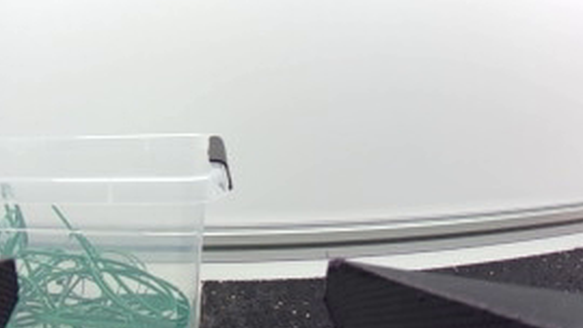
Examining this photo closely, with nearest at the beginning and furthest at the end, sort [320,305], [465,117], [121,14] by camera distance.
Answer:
[320,305]
[121,14]
[465,117]

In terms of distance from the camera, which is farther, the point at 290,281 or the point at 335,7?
the point at 335,7

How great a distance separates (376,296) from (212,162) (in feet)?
0.868

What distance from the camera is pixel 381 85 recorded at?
2.123 ft

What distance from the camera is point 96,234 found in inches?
12.01

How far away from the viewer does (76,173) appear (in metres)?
0.435

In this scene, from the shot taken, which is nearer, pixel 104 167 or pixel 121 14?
pixel 104 167

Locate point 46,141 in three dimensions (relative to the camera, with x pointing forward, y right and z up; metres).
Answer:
(0.427, -0.234, 0.021)

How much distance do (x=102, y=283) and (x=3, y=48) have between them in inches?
16.41

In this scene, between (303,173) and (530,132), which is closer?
(303,173)

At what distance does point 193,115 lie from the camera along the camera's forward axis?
61.4 centimetres

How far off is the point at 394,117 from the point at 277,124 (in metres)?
0.162

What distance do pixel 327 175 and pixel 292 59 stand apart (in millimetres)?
160

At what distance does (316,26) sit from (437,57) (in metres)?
0.178

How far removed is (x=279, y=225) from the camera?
25.30 inches

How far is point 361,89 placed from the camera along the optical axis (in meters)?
0.644

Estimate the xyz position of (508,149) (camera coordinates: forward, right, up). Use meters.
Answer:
(0.699, 0.335, 0.017)

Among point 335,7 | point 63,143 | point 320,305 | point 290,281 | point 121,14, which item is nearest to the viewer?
point 63,143

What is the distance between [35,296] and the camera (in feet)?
1.020

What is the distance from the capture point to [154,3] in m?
0.577

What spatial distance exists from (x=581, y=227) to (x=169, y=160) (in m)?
0.659

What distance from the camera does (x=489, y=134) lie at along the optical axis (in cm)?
68.8

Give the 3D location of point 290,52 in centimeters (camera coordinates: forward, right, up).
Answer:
(61.9, 0.1, 14.1)
